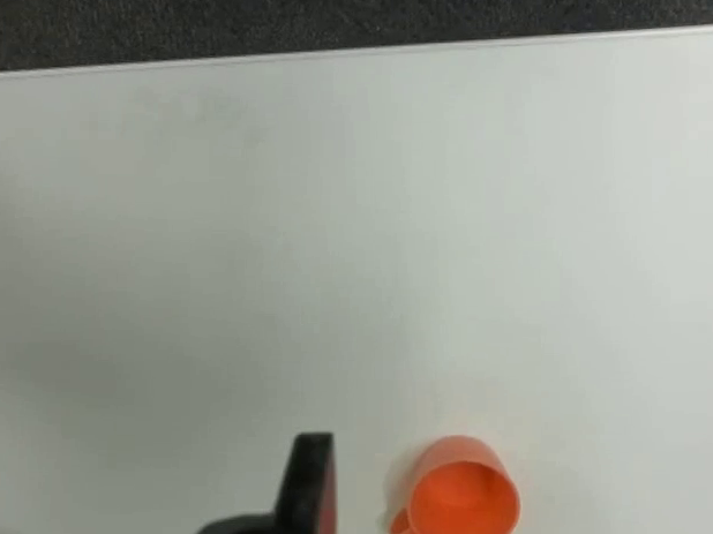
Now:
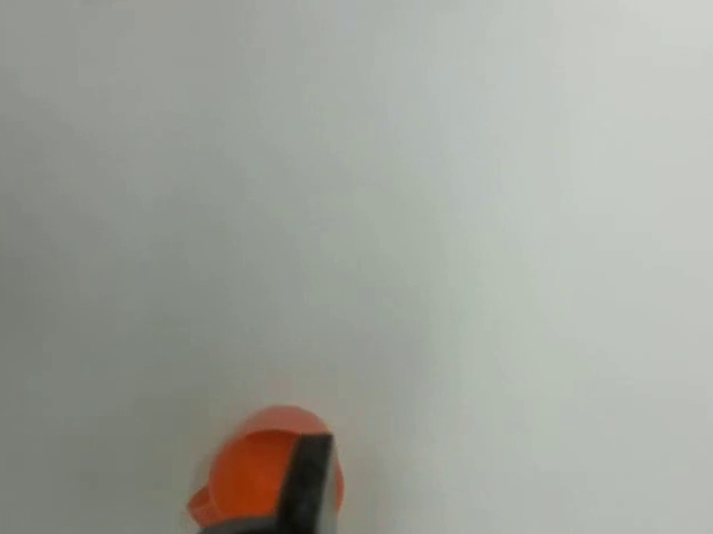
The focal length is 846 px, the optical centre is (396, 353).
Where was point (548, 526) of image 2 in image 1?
[698, 500]
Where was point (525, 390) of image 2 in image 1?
[660, 389]
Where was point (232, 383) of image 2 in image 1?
[409, 425]
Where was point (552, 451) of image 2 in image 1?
[691, 436]
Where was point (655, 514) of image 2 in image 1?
out of view
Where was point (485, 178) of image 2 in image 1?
[599, 222]
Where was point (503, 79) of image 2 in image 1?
[603, 139]
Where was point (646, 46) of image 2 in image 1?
out of view
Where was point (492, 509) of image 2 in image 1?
[646, 493]
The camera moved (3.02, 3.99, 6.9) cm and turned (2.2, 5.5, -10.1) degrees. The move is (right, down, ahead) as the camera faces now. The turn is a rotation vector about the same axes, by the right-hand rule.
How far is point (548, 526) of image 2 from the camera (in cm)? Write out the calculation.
Match in image 1: (698, 500)
Lens distortion: small
Without the rotation = (698, 500) rotated by (-2.2, -5.5, 10.1) degrees = (579, 572)
Parallax in y = 572 - 526 = 46 px
Pixels from centre = 572 - 353 = 219 px
Depth = (focal length * move down - pixels from centre * move ahead) / parallax = (846 * 3.99 - 219 * 6.9) / 46 = (3375.54 - 1511.1) / 46 = 1864.44 / 46 = 40.5 cm
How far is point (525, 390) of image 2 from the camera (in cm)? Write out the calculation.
Match in image 1: (660, 389)
Lens distortion: small
Without the rotation = (660, 389) rotated by (-2.2, -5.5, 10.1) degrees = (561, 458)
Parallax in y = 458 - 390 = 68 px
Pixels from centre = 458 - 353 = 105 px
Depth = (focal length * move down - pixels from centre * move ahead) / parallax = (846 * 3.99 - 105 * 6.9) / 68 = (3375.54 - 724.5) / 68 = 2651.04 / 68 = 39.0 cm
